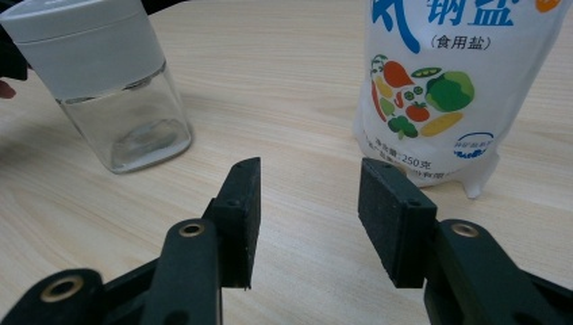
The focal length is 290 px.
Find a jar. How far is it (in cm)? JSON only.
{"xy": [107, 87], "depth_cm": 18.0}
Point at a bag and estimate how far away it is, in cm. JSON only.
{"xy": [453, 87], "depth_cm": 12.6}
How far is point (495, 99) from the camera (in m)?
0.124
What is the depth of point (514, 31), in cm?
10.6
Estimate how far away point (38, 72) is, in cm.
17.1
